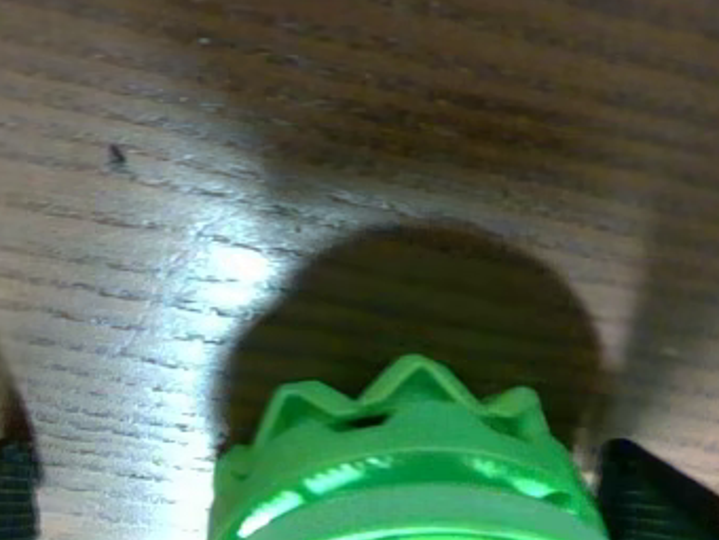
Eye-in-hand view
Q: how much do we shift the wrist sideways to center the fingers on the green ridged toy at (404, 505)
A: 1.1 cm right
